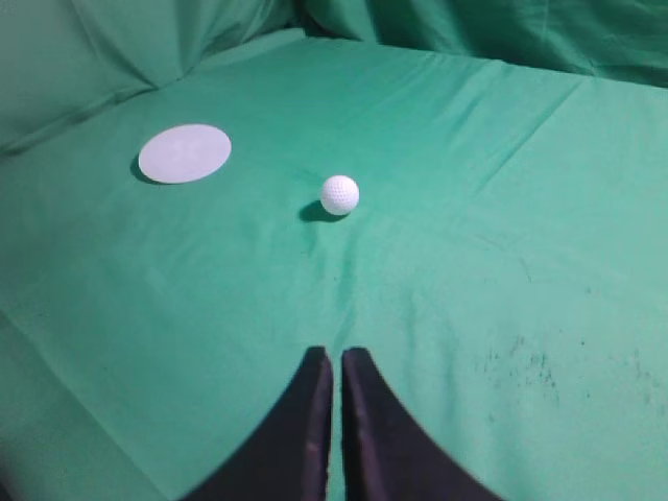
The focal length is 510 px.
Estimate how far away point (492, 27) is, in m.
0.766
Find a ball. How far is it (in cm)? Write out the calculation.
Position in the image: (339, 197)
Edge pixels: (339, 175), (339, 215)
Size in pixels = 215 - 175 = 40 px
Actual size ≈ 4.0 cm
Distance from the camera = focal length · actual size / size in pixels = 510 · 4.0 / 40 = 51.0 cm
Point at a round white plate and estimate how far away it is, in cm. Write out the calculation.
Position in the image: (184, 153)
Edge pixels: (139, 161), (230, 146)
Size in pixels = √((230 - 139)² + (161 - 146)²) = 92 px
Actual size ≈ 11.9 cm
Distance from the camera = focal length · actual size / size in pixels = 510 · 11.9 / 92 = 66.0 cm
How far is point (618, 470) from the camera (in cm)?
31.1
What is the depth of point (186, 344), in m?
0.436
